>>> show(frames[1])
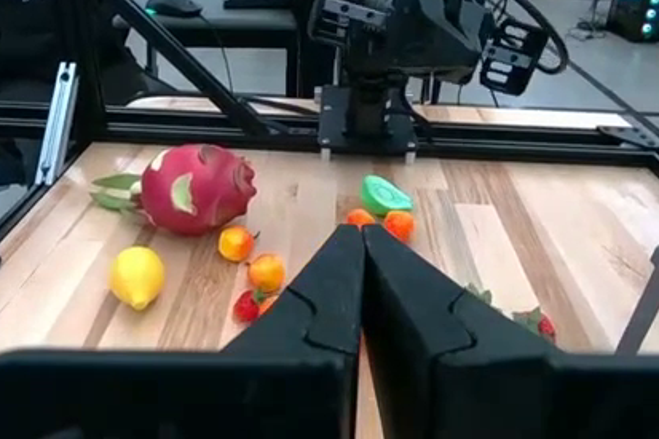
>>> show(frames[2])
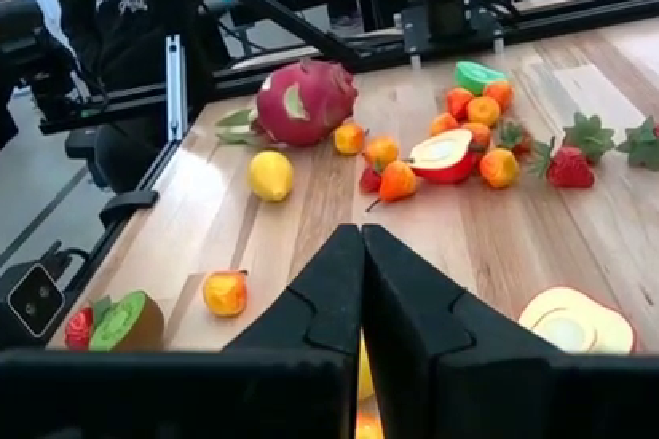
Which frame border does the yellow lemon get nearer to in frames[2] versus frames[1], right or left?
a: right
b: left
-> a
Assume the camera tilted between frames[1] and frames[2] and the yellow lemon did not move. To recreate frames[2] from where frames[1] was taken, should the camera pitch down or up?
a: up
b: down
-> b
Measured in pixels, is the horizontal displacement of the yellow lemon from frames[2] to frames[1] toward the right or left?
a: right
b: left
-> b
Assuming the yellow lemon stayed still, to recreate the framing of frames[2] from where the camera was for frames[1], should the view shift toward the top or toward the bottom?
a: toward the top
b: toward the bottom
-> b
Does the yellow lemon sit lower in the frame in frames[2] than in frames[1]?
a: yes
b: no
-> b
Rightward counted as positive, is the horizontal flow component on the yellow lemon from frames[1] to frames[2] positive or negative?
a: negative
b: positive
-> b
